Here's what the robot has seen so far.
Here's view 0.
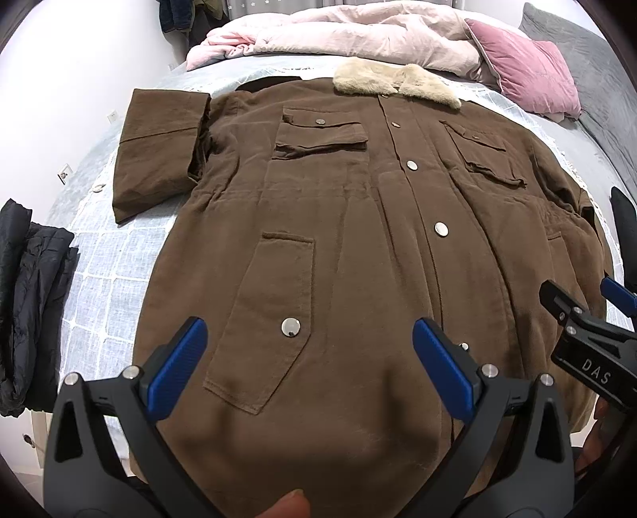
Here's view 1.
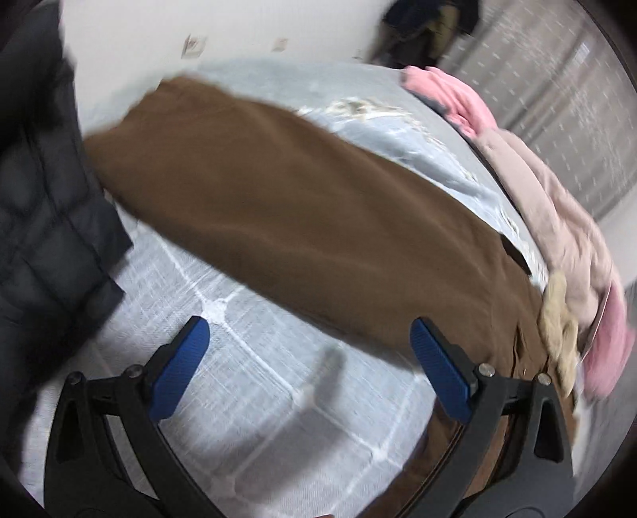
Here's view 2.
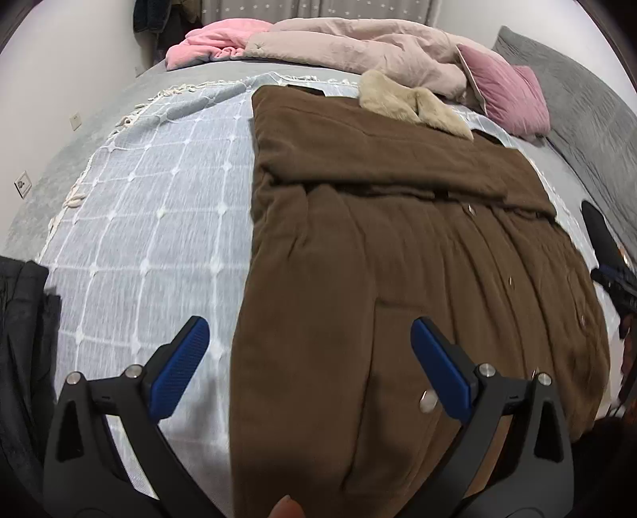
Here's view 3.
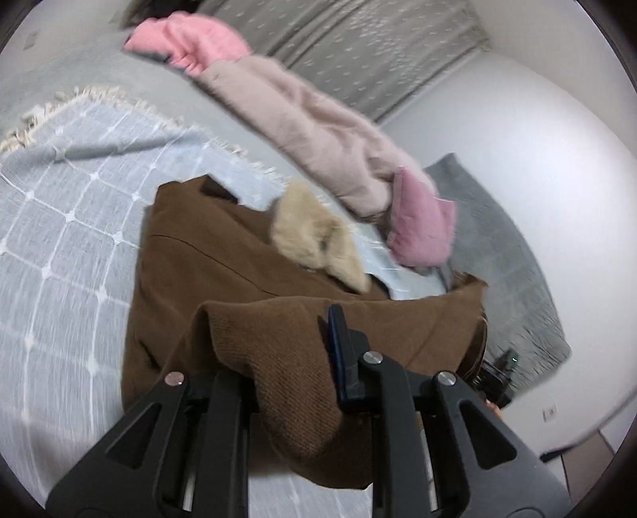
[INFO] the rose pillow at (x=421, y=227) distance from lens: 94.1 cm
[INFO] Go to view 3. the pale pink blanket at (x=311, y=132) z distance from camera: 73.0 cm
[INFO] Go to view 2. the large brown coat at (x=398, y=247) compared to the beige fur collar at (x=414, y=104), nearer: The large brown coat
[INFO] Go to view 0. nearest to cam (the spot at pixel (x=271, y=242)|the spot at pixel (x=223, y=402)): The spot at pixel (x=223, y=402)
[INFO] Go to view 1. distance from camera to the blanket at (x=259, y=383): 10.8 cm
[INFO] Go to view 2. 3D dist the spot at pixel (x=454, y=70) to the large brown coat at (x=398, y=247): 89.4 cm
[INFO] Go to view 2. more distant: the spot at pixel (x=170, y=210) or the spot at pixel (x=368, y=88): The spot at pixel (x=368, y=88)
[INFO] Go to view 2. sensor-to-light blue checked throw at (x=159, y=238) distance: 20.3 cm
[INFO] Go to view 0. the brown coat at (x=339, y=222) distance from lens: 21.6 cm
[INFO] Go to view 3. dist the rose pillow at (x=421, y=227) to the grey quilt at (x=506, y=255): 89.0 cm
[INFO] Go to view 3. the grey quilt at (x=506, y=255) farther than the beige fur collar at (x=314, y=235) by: 80.8 cm
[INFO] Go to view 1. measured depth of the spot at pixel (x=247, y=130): 15.6 cm
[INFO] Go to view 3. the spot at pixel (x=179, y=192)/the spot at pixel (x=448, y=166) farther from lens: The spot at pixel (x=448, y=166)
